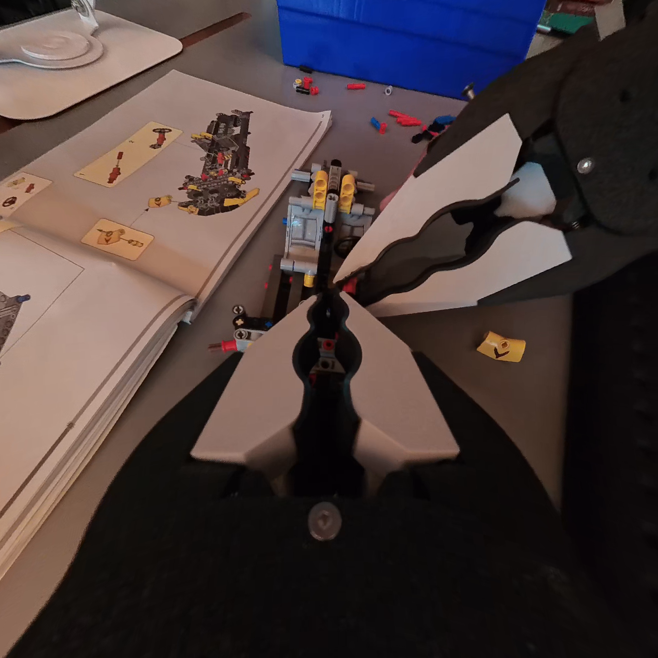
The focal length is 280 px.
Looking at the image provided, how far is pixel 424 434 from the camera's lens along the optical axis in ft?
0.228

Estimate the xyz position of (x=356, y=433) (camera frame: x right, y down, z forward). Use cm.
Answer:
(0.7, 2.7, 7.1)

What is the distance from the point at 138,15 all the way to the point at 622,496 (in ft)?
2.277

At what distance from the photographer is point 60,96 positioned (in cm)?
26.9

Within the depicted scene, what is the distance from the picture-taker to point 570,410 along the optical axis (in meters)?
0.176

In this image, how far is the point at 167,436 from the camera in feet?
0.224

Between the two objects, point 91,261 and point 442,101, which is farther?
point 442,101

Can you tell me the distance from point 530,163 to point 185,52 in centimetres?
43.7

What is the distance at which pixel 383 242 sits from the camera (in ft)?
0.445

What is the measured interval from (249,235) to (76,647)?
0.694 feet

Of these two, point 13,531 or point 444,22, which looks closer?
point 13,531

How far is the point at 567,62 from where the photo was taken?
103 millimetres

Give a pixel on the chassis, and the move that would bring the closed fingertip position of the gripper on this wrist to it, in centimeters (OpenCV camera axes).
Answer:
[320,228], offset (-0.5, -5.0, 2.4)

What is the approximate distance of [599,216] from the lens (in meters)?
0.111

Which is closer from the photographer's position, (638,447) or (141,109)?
(638,447)

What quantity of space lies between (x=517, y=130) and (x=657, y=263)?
0.220 m

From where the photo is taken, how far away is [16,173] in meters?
0.217

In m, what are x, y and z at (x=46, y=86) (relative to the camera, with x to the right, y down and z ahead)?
(-0.280, -0.240, 0.274)
